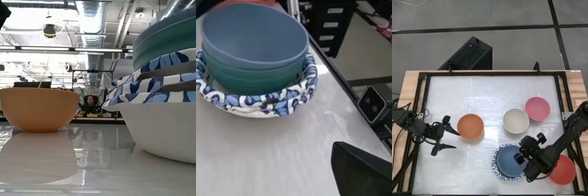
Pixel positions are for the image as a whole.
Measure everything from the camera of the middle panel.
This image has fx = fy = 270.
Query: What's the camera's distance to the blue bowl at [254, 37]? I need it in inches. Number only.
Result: 16.0
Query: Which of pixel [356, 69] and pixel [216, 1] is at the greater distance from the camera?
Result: pixel [356, 69]
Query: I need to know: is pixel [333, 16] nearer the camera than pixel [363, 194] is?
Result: no
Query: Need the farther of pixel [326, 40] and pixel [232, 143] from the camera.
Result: pixel [326, 40]
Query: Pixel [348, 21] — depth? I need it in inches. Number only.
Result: 33.9
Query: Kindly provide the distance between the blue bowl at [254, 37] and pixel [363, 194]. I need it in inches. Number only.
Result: 13.8
